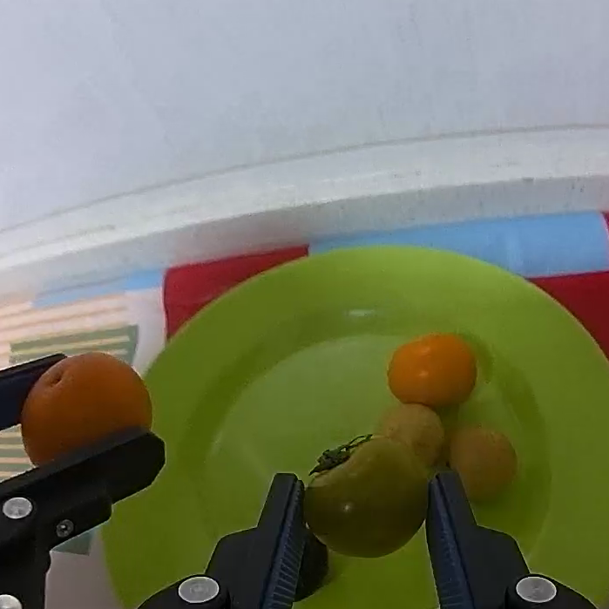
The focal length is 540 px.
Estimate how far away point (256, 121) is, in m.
0.239
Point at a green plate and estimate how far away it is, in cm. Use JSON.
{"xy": [277, 371], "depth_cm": 24.4}
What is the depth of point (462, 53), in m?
0.210
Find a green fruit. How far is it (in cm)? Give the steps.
Pixel: (364, 497)
Endpoints: (304, 496), (425, 496)
Apparent size = 425 - 304 = 121 px
Actual size ≈ 2.6 cm
Distance from the camera = focal length * actual size / apparent size = 540 * 2.6 / 121 = 11.6 cm
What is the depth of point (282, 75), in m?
0.219
